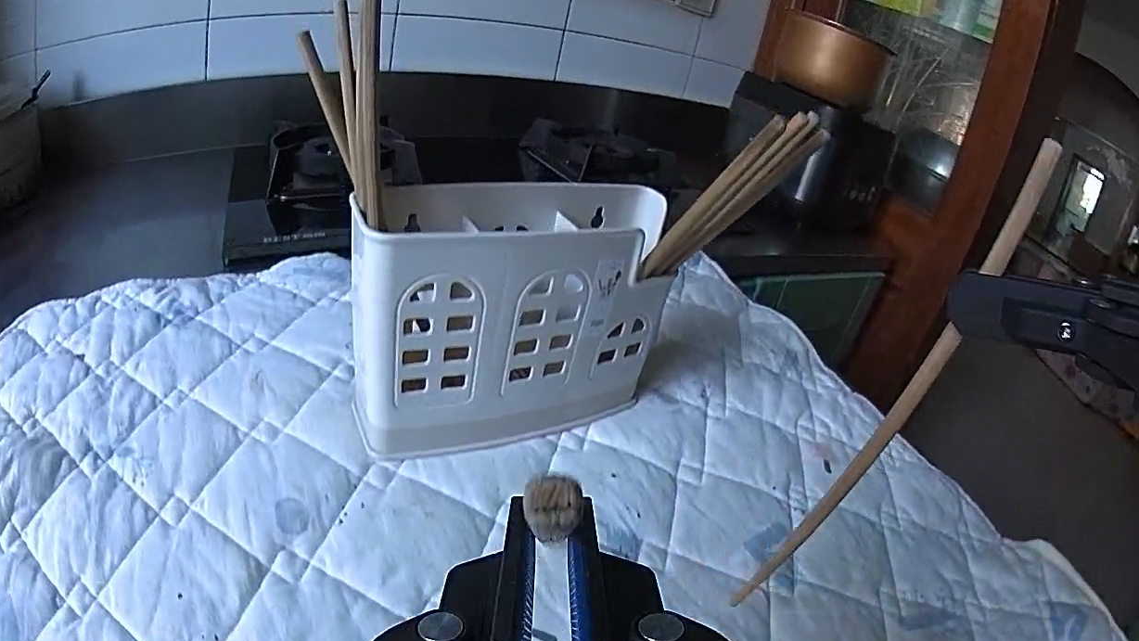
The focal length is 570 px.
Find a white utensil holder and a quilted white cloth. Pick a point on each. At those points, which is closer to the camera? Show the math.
White utensil holder: at (503, 320), depth: about 29.9 cm
Quilted white cloth: at (168, 505), depth: about 26.2 cm
Compare the depths: 26.2 < 29.9
Closer: quilted white cloth
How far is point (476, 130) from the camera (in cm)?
100.4
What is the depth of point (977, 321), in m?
0.137
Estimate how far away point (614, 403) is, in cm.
39.9
